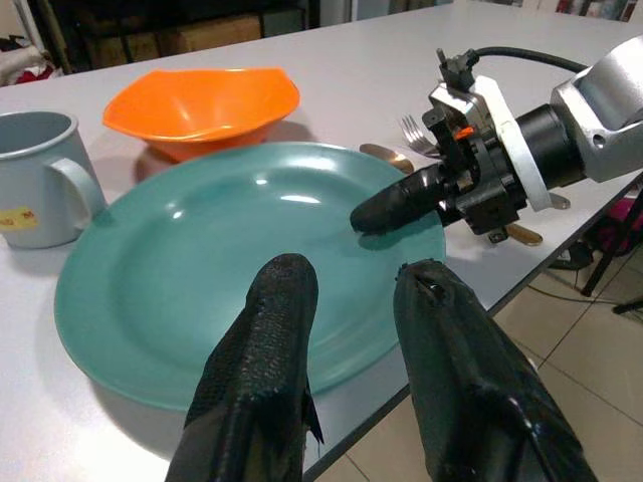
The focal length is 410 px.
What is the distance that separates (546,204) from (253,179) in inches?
7.84

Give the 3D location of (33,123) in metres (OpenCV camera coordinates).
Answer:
(-0.208, -0.086, 0.290)

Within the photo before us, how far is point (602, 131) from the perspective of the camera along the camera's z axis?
0.20 m

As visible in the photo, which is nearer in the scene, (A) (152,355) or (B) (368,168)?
(A) (152,355)

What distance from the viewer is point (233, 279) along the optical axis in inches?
10.06

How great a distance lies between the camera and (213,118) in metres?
0.43

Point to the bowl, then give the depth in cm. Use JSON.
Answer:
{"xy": [202, 105], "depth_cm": 42.4}

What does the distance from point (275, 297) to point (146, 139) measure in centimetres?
27.6

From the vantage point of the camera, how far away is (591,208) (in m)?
0.34

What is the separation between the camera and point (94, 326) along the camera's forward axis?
0.668 ft

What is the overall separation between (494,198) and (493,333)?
0.17 meters

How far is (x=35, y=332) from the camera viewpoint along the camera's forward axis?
0.755 feet

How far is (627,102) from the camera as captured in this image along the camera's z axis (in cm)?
18.6

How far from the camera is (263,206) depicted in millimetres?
306

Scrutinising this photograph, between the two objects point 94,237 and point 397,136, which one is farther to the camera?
point 397,136

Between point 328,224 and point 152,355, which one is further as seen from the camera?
point 328,224

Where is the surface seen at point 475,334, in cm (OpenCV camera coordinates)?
(2.5, 1.5, 6.7)

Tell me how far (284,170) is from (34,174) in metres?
0.16
